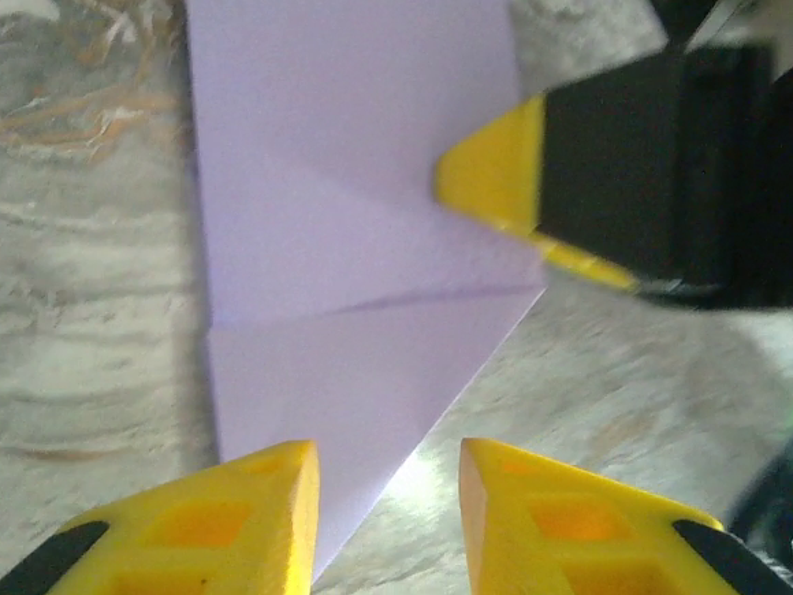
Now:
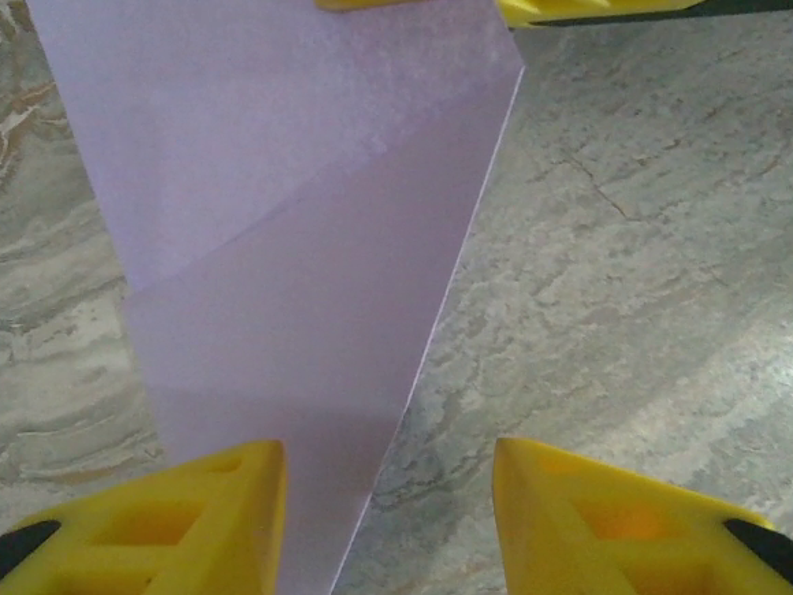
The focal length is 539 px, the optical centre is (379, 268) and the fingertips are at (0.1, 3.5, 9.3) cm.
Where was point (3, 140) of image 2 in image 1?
[102, 124]
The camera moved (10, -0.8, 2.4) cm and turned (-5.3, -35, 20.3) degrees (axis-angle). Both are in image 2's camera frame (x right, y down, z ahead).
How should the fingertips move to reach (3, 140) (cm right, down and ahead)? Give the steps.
Same point in image 1: (102, 124)
Lens distortion: small
With the camera's turn undone = (102, 124) rotated by (5.3, 35, -20.3) degrees = (408, 130)
Parallax in x = 408 - 3 = 405 px
Pixels from centre = 408 - 379 = 29 px
Depth = (focal length * move right - pixels from centre * move ahead) / parallax = (539 * 10 - 29 * 2.4) / 405 = (5390 - 69.6) / 405 = 5320.4 / 405 = 13.1 cm
Right of the camera ~ -9.3 cm
Down from the camera ~ -3.2 cm
From the fingertips = (right, down, depth) - fingertips = (-9.3, -3.2, 13.1) - (0.1, 3.5, 9.3) = (-9.4, -6.7, 3.8) cm
Between the fingers? no
